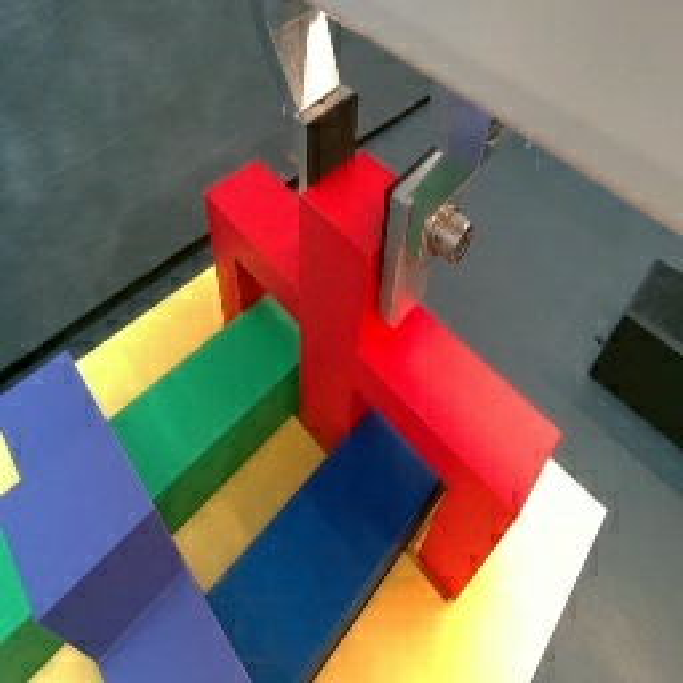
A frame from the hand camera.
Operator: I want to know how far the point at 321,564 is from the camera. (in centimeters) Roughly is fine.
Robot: The point at 321,564 sits about 15 centimeters away.
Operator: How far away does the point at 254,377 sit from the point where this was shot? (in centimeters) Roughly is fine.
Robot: Depth: 19 centimeters.
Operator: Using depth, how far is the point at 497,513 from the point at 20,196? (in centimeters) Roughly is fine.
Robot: Straight line: 33 centimeters.
